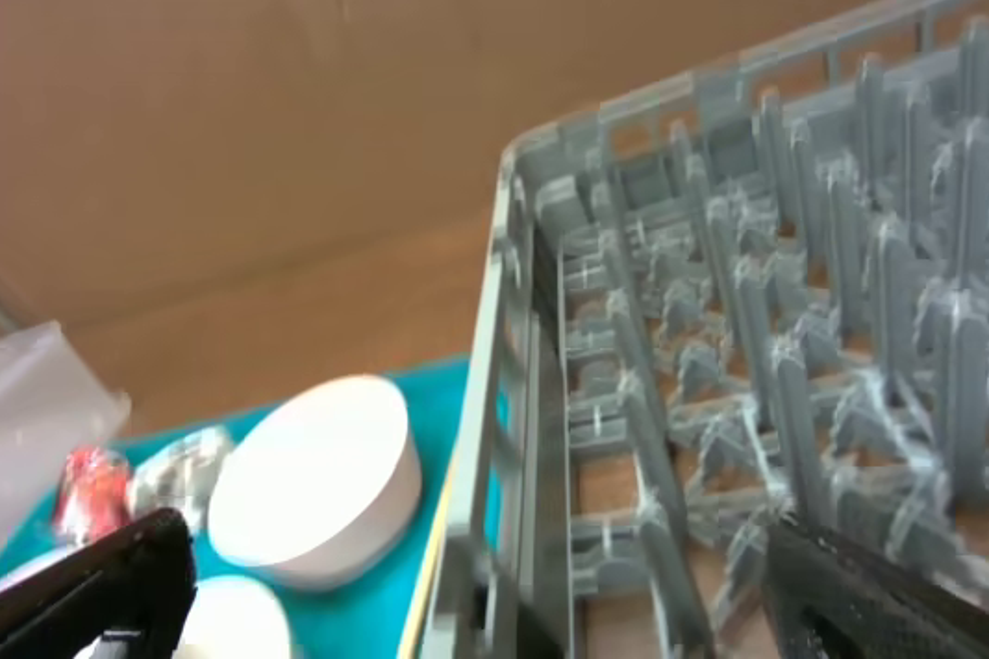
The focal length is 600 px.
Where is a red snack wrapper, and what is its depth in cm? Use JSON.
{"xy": [93, 513], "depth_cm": 43.1}
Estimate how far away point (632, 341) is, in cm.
26.0
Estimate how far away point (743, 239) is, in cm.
37.1
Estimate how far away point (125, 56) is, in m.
0.618
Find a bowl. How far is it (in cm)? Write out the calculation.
Position in the image: (315, 498)
Edge pixels: (244, 566), (404, 406)
Span in the image = sqrt((404 - 244)**2 + (566 - 406)**2) = 226 px
True span ~ 10.9 cm
Depth = focal length * true span / span in the image = 600 * 10.9 / 226 = 28.9 cm
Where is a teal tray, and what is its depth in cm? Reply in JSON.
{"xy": [343, 621], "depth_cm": 29.2}
